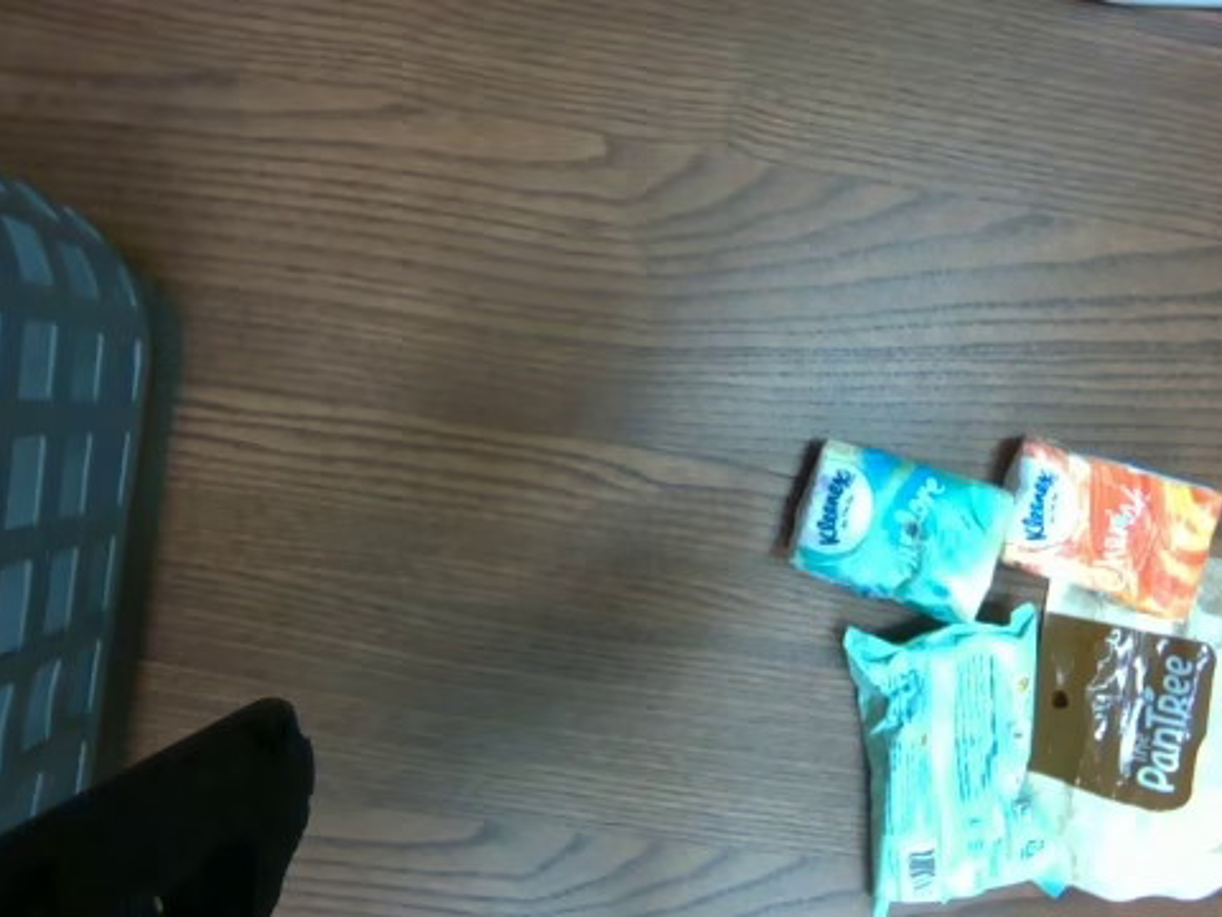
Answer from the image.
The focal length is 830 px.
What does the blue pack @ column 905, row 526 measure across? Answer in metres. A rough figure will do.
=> ~0.05 m
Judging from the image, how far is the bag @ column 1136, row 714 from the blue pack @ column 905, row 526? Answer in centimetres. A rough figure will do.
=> ~13 cm
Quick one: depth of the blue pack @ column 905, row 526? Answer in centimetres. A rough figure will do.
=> ~31 cm
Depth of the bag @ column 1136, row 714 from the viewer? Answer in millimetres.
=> ~334 mm
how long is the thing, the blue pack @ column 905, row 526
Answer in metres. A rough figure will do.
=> ~0.08 m
